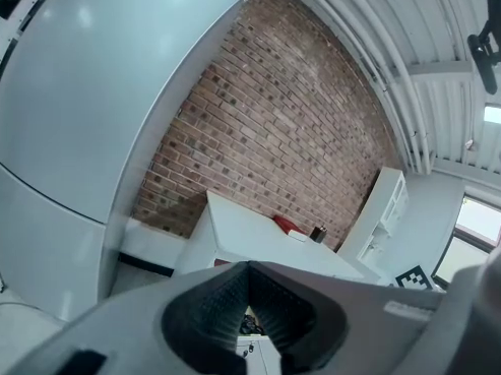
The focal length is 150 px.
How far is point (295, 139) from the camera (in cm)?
109.8
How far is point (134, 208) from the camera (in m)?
0.863
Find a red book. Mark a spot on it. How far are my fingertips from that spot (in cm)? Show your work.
Where the fingertips would meet: pixel (254, 259), depth ≈ 11.0 cm
Red book: pixel (287, 226), depth ≈ 103.2 cm
Forward = object depth − fingertip depth = 103.2 − 11.0 = 92.2 cm
Right of the fingertips ≈ 29.1 cm
Down from the fingertips ≈ 20.2 cm
Total distance = √(forward² + right² + down²) = √(92.2² + 29.1² + 20.2²) = 98.8 cm
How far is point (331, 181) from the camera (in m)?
1.353
